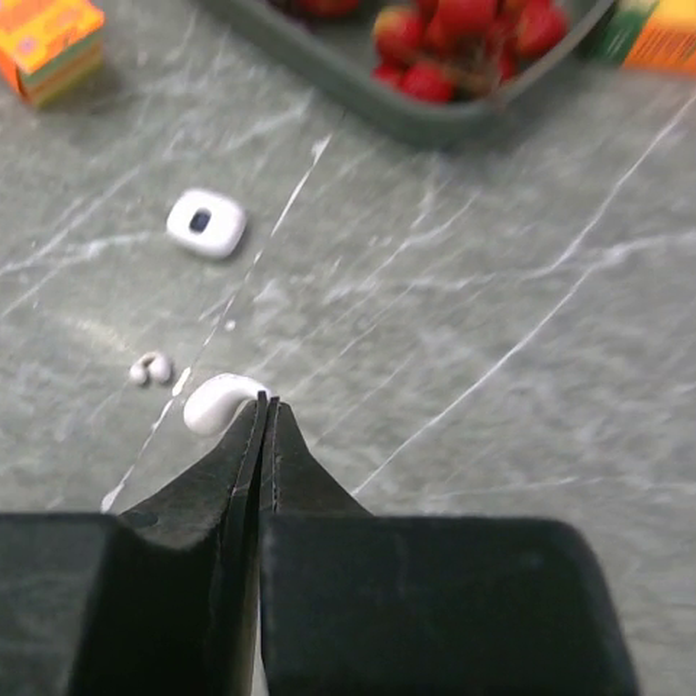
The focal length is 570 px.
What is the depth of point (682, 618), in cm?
33.1
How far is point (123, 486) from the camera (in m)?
0.365
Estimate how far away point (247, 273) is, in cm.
41.2
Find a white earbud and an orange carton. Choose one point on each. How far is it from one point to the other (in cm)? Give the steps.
White earbud: pixel (216, 399), depth ≈ 14.8 cm
Orange carton: pixel (42, 44), depth ≈ 39.8 cm
Offset in the image plane ≈ 27.4 cm
Depth offset = 39.8 - 14.8 = 25.0 cm
Straight-line distance = sqrt(offset in the image plane^2 + depth offset^2) = sqrt(27.4^2 + 25.0^2) = 37.1 cm
